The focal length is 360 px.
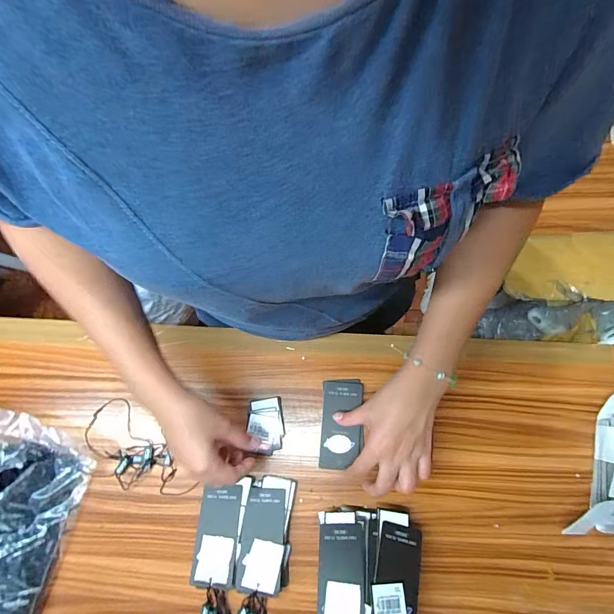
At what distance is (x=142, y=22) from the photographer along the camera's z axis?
0.486 ft

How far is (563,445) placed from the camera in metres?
0.422

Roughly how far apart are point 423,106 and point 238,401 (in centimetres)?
40.7

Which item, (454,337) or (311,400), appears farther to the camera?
(311,400)

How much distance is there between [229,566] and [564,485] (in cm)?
41.9

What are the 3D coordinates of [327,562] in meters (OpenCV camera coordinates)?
(0.024, 0.285, 0.374)

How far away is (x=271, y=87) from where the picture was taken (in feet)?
0.553

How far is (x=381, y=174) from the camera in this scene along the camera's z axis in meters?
0.192

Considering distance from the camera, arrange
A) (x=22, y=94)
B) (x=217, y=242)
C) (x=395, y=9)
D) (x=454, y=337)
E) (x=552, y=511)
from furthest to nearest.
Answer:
(x=552, y=511)
(x=454, y=337)
(x=217, y=242)
(x=22, y=94)
(x=395, y=9)

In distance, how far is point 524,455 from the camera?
0.429m

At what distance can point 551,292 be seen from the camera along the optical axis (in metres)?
0.476

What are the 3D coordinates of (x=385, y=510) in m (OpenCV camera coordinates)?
(0.093, 0.240, 0.397)

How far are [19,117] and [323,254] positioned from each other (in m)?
0.151

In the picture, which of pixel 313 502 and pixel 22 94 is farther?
pixel 313 502

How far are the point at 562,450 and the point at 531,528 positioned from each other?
0.104 meters

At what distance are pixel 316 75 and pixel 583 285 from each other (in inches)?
19.14

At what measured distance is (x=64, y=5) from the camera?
14.5 centimetres

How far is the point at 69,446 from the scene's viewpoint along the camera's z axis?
460 millimetres

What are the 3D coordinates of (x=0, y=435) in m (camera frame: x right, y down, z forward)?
(-0.383, 0.166, 0.469)

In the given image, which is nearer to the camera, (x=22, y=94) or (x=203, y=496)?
(x=22, y=94)

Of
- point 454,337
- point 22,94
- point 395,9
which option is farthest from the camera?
point 454,337

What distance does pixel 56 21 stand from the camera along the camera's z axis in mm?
149

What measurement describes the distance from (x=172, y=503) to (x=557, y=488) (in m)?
0.488
